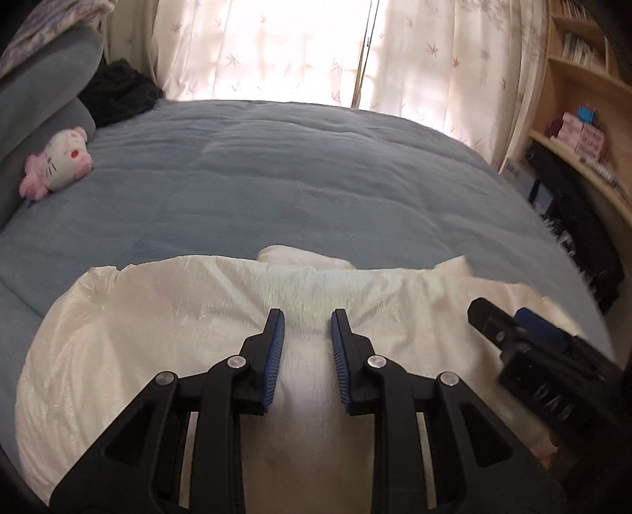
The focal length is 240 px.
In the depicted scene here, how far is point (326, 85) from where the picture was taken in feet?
3.51

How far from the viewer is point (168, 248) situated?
0.914 feet

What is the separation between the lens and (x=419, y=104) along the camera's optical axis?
1.06 m

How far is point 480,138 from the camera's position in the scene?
107.6 centimetres

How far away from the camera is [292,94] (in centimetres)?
110.1

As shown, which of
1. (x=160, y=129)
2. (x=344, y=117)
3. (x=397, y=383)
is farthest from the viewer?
(x=344, y=117)

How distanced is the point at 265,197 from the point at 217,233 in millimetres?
110

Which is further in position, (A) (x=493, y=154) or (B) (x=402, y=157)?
(A) (x=493, y=154)

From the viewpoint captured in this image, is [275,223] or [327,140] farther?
[327,140]

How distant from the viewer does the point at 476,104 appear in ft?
3.16

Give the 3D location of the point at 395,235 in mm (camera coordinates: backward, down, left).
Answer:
(-365, -32, -127)

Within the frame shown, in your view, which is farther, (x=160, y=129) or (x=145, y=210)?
(x=160, y=129)

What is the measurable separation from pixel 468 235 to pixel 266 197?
389 mm

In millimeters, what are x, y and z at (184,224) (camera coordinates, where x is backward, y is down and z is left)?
(-314, -45, 186)

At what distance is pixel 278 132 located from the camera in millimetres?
619

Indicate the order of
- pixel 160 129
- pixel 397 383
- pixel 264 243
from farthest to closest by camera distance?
pixel 160 129
pixel 264 243
pixel 397 383

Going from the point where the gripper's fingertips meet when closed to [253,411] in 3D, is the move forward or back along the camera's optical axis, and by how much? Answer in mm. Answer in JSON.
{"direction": "back", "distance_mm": 64}

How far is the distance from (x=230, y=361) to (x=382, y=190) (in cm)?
46.0

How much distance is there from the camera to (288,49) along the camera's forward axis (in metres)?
0.93

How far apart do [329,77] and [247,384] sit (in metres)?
1.39

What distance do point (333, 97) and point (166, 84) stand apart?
3.339 feet

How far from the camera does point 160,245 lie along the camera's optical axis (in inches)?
11.03

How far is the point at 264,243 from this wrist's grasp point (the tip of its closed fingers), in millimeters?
201

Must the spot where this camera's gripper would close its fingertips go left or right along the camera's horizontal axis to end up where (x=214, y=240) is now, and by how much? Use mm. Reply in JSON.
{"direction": "left", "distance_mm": 132}

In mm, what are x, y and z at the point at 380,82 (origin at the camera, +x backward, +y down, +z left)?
(-1023, -917, -351)

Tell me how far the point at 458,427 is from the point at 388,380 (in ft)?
0.10

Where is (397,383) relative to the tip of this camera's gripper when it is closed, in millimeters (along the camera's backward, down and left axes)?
(63, 6, -27)
